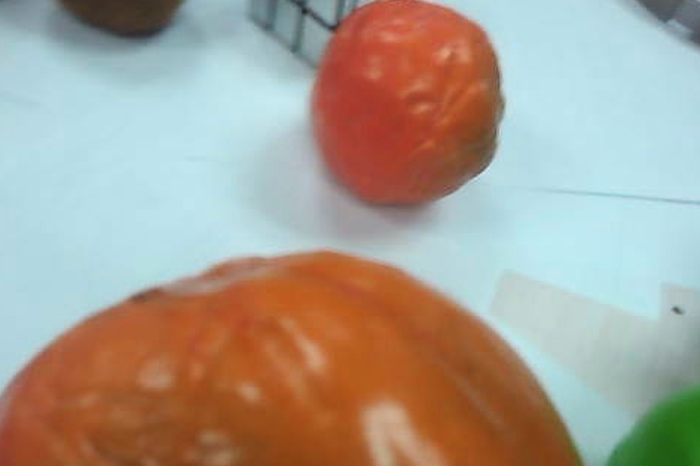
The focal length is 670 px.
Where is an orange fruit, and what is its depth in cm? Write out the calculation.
Pixel: (406, 92)
Endpoints: (312, 100), (501, 100)
Size in the image = 501 - 312 = 189 px
Actual size ~ 6.8 cm
Distance from the camera = focal length * actual size / size in the image = 670 * 6.8 / 189 = 24.1 cm
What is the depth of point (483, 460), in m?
0.066
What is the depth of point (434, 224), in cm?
28.0
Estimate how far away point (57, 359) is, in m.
0.073
